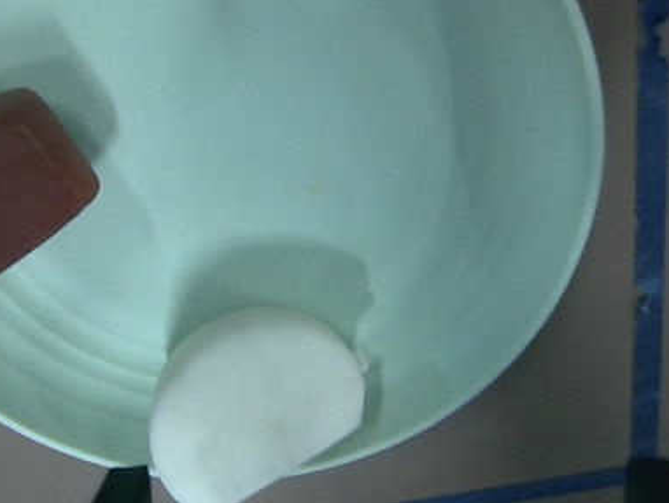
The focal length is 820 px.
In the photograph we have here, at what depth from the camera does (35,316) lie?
251 mm

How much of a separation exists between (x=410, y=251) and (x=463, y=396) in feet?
0.153

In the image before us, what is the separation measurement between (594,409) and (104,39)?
0.215 metres

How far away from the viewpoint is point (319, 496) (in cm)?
32.4

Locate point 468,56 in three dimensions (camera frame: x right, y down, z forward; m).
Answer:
(0.036, -0.053, 0.220)

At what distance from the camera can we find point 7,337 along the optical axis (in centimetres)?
24.6

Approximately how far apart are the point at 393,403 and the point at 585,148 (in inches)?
4.06

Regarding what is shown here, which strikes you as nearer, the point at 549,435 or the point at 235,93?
the point at 235,93

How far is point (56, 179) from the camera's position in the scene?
20.2cm

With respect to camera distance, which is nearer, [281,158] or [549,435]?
[281,158]

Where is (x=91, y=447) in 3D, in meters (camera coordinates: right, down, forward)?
(-0.075, 0.061, 0.258)

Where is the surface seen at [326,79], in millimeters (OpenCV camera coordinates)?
(-2, -48, 226)

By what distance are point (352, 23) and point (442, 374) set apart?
4.41 inches

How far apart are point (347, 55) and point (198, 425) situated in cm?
11.5

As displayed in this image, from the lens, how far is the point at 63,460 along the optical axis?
1.002 feet

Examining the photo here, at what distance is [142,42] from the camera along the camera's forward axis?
0.709 ft

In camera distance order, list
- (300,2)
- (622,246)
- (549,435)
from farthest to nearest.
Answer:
1. (549,435)
2. (622,246)
3. (300,2)

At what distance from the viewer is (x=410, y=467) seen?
32.3 cm

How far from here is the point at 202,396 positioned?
0.244m

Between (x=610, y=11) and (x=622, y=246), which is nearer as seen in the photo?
(x=610, y=11)

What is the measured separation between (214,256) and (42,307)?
0.178 ft

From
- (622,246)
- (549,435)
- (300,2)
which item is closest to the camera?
(300,2)

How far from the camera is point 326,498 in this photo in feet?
1.064
